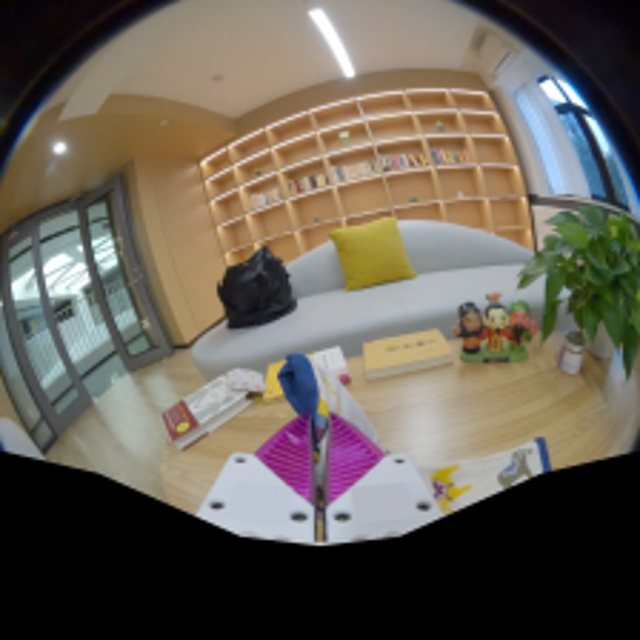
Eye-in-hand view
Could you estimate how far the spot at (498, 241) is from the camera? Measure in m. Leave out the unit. 1.193
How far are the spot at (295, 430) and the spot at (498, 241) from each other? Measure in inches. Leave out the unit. 64.4
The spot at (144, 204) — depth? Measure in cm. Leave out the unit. 180.5
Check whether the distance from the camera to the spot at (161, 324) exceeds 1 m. Yes
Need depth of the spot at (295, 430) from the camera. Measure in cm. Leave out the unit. 11.8
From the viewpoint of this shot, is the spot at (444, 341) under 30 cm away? No
